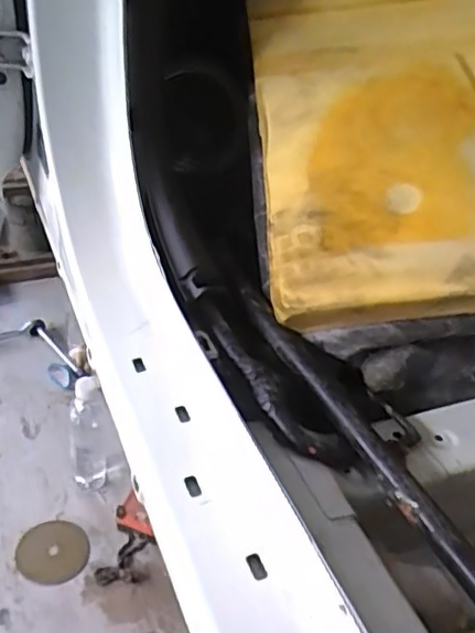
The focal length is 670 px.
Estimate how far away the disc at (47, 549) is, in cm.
96.4
